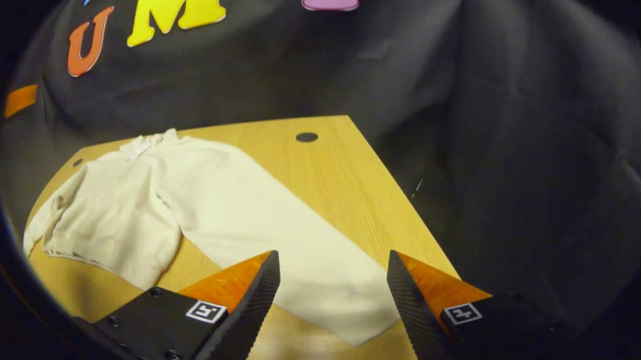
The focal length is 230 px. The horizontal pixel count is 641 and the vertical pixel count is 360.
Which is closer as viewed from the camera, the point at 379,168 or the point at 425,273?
the point at 425,273

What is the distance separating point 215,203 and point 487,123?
67.2cm

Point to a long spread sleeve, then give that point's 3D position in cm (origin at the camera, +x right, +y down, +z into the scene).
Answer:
[277,236], at (-5.8, 8.5, 28.9)

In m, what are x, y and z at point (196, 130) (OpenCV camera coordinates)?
(-0.403, -0.173, 0.634)

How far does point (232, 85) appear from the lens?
0.578 metres

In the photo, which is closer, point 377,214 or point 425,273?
point 425,273

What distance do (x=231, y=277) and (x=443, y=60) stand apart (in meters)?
0.767

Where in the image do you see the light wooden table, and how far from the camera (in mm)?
[340,179], 395 mm

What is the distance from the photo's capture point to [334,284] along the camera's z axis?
225mm

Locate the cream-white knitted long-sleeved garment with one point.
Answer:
(121, 214)

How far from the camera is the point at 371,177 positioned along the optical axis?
0.396 metres

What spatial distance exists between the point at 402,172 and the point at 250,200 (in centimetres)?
64.0

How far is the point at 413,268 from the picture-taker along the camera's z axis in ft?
0.371

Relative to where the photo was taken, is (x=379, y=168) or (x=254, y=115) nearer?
(x=379, y=168)

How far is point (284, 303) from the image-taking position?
0.205 metres

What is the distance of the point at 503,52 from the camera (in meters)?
0.343

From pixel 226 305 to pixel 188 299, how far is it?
1.7cm

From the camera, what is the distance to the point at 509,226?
17.05 inches

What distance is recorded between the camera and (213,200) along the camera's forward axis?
34.5 centimetres

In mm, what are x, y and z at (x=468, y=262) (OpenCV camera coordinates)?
(478, 320, 583)
